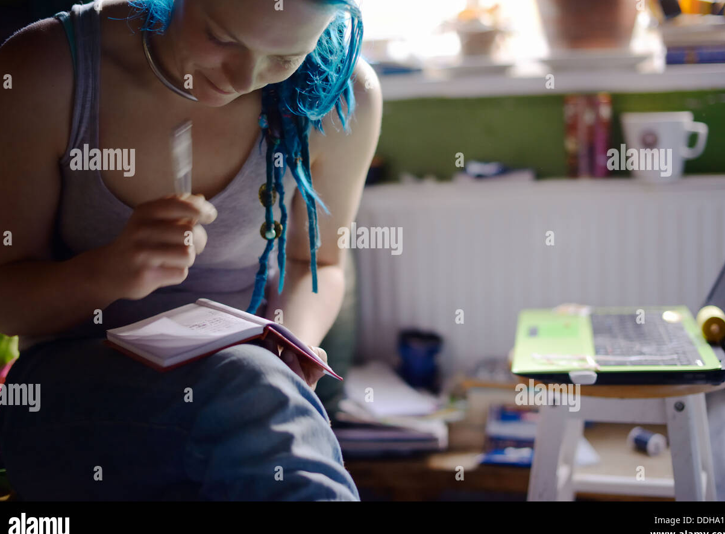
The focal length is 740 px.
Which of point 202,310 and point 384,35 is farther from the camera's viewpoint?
point 384,35

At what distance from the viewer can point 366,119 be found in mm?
856

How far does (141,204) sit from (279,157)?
0.16m

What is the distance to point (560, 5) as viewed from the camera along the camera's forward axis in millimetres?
1530

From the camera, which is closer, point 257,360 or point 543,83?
point 257,360

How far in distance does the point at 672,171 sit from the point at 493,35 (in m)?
0.48

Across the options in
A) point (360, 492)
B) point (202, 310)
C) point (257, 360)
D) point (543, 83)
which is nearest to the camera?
point (257, 360)

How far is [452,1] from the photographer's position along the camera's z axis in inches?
71.0

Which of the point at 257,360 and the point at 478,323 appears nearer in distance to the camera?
the point at 257,360

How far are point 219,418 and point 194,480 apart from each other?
0.07 metres

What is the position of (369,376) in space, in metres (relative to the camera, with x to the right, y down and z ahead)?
(0.02, 0.25, 1.68)

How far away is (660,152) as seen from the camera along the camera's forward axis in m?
1.52

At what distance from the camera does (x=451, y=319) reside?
1.73m

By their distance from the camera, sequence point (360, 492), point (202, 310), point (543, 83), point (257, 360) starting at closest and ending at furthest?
1. point (257, 360)
2. point (202, 310)
3. point (360, 492)
4. point (543, 83)

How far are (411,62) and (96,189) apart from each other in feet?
3.61

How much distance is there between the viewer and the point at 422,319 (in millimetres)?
1756

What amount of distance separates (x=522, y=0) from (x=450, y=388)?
3.08 feet

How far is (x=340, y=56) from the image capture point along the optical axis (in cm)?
77

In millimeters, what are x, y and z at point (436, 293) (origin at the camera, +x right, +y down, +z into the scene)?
(173, 63, 1728)

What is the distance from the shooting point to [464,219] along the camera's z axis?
5.52 ft

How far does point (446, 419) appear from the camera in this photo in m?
1.54

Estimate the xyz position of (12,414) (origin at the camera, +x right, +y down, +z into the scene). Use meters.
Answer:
(-0.30, 0.13, 0.65)

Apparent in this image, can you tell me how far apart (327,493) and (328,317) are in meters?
0.33
